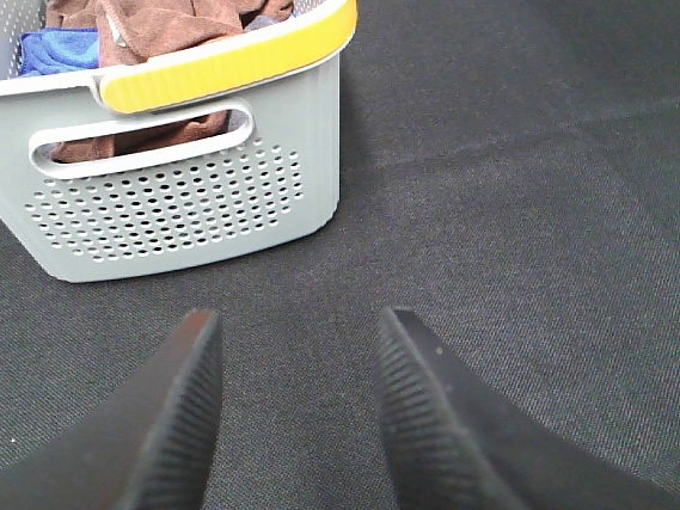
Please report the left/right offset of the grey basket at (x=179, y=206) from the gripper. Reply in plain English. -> Compared with the fingertips, the grey basket at (x=179, y=206) sits off to the side by 6.9 centimetres left.
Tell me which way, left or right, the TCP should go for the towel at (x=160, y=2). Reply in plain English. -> To grasp the towel at (x=160, y=2), the jaws have to slide left.
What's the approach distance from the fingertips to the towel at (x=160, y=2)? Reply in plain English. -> Looking down the gripper's axis, the fingertips are behind the towel at (x=160, y=2) by 43.1 centimetres.
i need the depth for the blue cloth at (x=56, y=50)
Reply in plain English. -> The distance from the camera to the blue cloth at (x=56, y=50) is 49.1 centimetres.
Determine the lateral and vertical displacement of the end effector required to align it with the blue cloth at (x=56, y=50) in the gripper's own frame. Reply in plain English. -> Centering the claw on the blue cloth at (x=56, y=50) means moving it 19.1 centimetres left and 1.1 centimetres up.
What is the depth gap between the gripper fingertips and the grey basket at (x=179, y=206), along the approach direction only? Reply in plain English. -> Projected onto the approach axis, the distance from the fingertips to the grey basket at (x=179, y=206) comes to 24.5 centimetres.
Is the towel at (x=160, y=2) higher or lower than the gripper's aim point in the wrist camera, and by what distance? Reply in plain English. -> From the hand camera's perspective, the towel at (x=160, y=2) is offset from the gripper centerline by 4.8 centimetres up.
